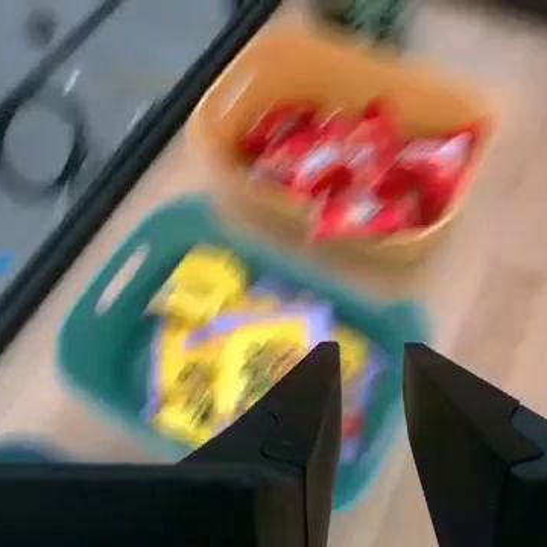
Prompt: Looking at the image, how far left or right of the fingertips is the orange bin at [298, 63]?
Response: 4.3 centimetres to the left

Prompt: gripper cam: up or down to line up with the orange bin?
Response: up

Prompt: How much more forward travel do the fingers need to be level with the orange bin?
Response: 36.6 centimetres

